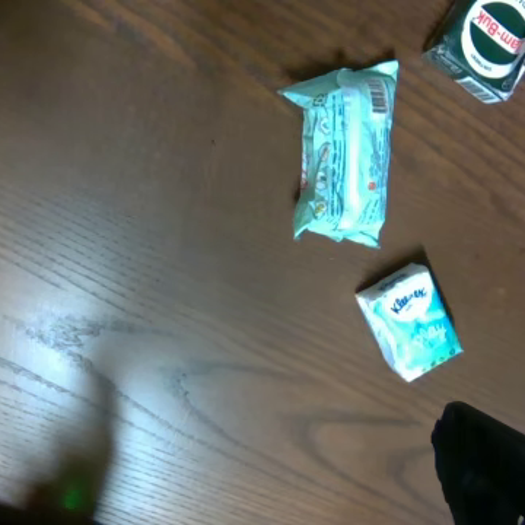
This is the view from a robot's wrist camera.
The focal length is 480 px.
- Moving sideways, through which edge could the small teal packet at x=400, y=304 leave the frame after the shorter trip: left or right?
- right
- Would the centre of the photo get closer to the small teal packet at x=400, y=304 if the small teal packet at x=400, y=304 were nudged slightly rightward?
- no
